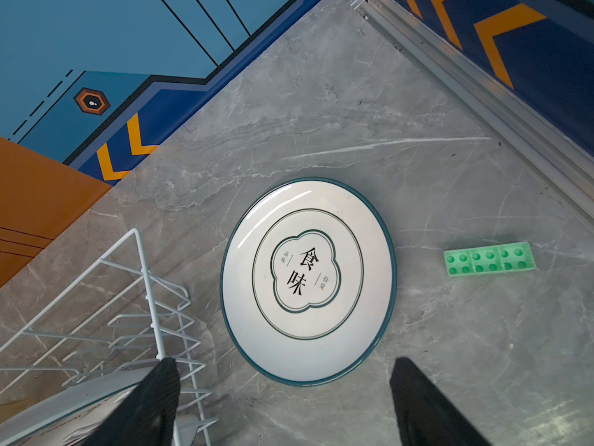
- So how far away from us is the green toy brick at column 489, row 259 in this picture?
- Approximately 234 mm.
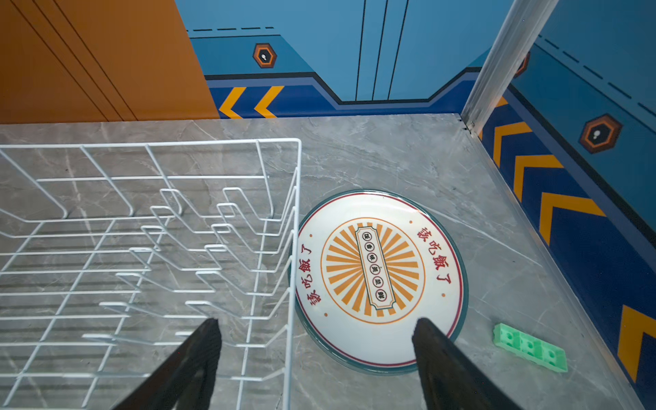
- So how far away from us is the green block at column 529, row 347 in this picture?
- Approximately 247 mm.
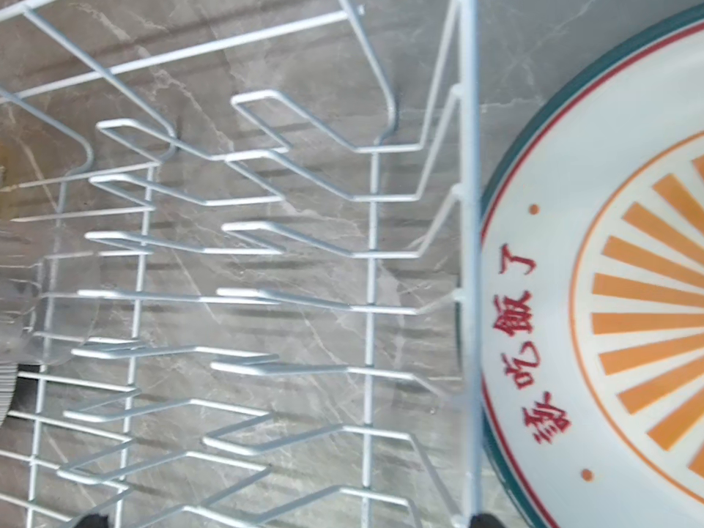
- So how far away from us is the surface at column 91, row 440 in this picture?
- Approximately 314 mm.
